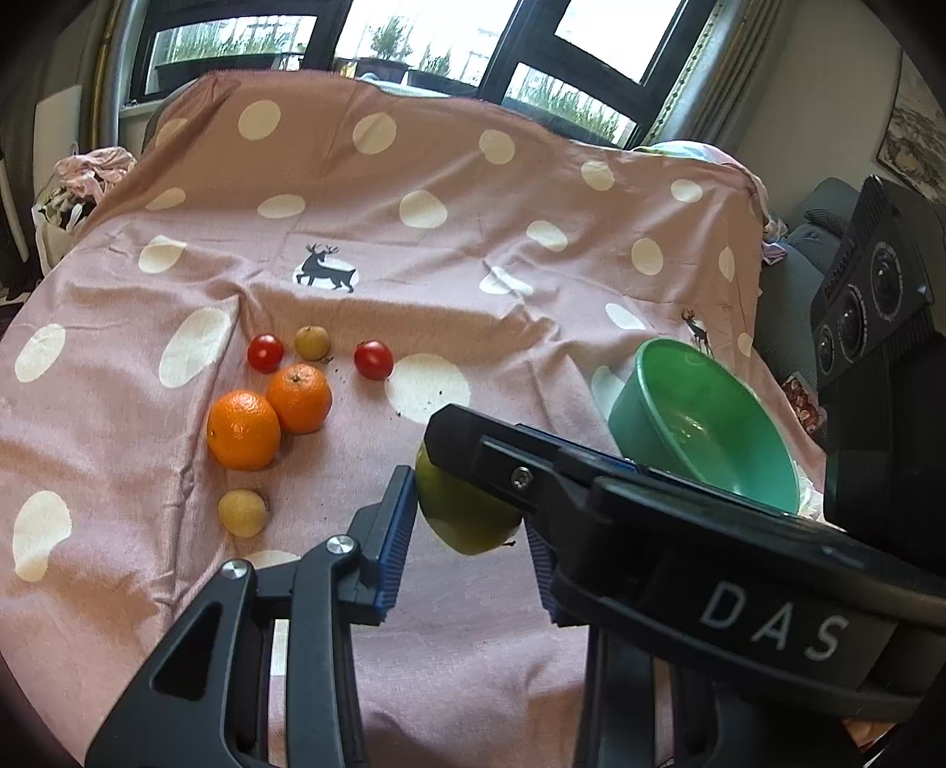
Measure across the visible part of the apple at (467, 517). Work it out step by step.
Real span ≈ 3.4 cm
Edges: (415, 481), (507, 544)
Apparent span = √((507 − 415)² + (544 − 481)²) = 112 px
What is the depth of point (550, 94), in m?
0.979
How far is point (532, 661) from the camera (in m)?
0.143
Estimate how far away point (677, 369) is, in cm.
31.9
